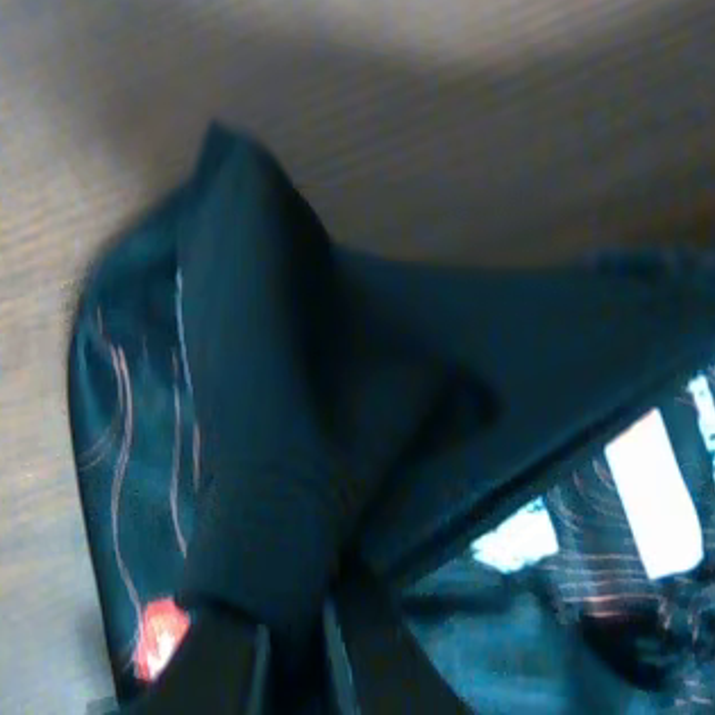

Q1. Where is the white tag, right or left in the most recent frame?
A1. right

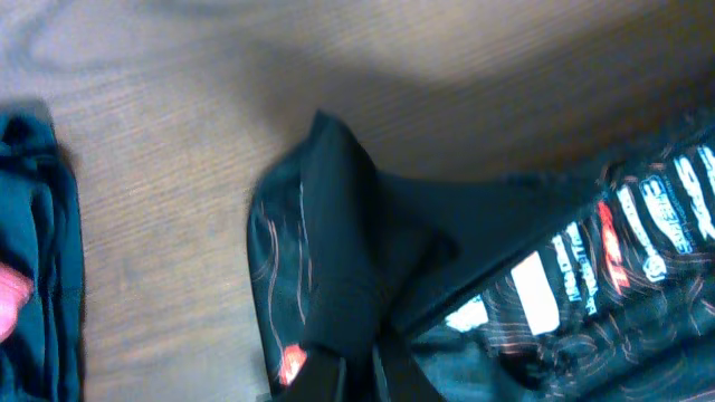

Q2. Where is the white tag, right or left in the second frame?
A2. right

